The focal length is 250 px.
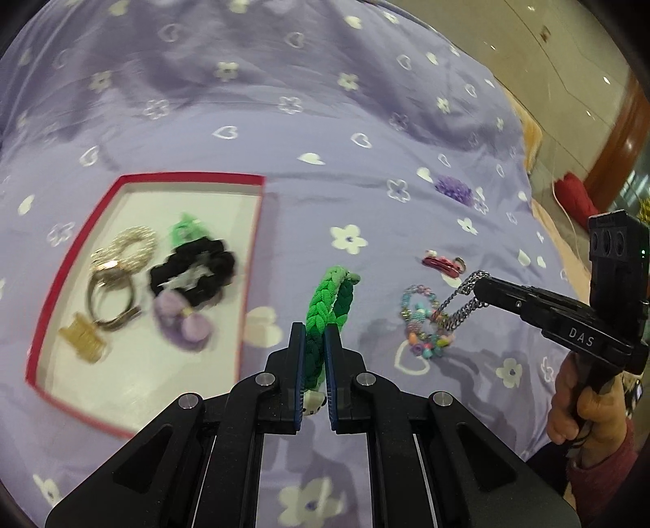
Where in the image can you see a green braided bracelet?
[330, 295]

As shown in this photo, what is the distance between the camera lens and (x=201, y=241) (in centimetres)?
22.0

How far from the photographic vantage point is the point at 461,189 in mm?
391

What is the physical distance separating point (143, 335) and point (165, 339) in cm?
2.2

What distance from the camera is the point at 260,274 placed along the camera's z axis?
0.233m

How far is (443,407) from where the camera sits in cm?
6.0

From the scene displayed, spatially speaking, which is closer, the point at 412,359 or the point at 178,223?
the point at 412,359

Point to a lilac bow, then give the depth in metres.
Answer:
[182,323], 0.173 metres

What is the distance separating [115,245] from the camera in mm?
207

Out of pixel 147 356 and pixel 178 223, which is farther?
pixel 178 223

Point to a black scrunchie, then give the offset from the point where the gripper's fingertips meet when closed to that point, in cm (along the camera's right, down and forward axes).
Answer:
(192, 269), offset (-10.6, -3.3, 7.3)

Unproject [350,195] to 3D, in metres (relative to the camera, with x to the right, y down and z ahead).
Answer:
(0.050, -0.096, 0.327)

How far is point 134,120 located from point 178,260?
304 mm

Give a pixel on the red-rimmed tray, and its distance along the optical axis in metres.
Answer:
[227,223], 0.266 metres

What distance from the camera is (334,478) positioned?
4.91 inches

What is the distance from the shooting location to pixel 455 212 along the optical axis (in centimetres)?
37.8

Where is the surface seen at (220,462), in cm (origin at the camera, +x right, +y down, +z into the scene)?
(-2.2, 4.6, 4.3)

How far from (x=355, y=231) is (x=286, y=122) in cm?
24.4

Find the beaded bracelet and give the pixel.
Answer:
[422, 324]

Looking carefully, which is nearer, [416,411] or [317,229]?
[416,411]

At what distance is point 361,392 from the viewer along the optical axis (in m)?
0.073

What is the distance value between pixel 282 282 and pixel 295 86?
0.391 meters

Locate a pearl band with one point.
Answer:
[134,247]
